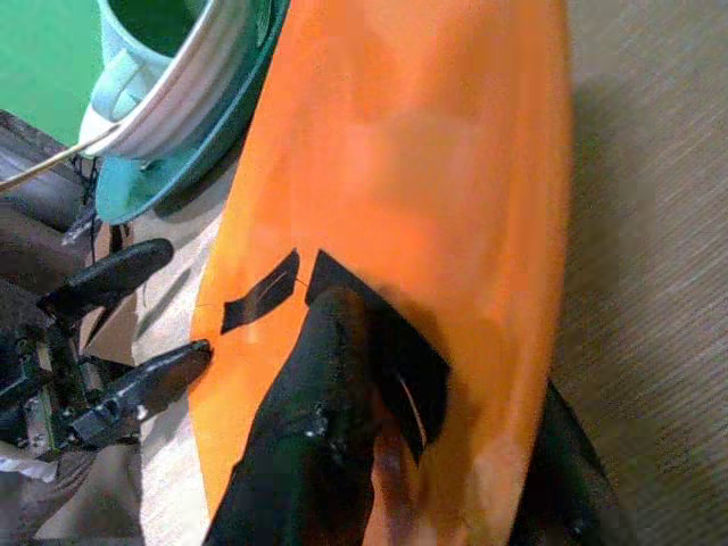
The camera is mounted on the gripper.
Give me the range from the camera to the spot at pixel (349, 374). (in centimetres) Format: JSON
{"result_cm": 6.6}
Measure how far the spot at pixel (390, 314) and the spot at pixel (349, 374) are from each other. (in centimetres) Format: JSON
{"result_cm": 3.1}
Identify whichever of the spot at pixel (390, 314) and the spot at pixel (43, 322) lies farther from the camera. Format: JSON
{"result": "spot at pixel (43, 322)"}
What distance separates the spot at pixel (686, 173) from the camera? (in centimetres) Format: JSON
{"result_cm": 10.0}
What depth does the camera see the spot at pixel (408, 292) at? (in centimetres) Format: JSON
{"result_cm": 9.4}
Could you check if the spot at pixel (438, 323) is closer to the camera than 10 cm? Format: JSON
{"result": true}
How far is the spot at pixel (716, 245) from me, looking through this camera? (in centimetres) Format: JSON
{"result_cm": 9.1}
